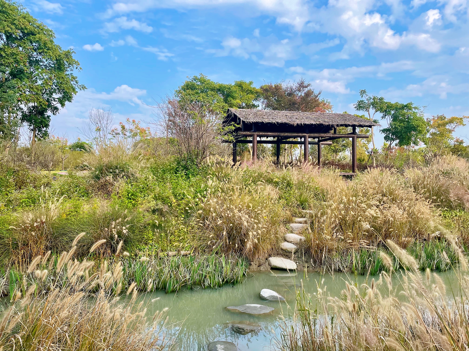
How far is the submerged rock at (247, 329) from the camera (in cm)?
321.5
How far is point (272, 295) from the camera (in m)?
4.086
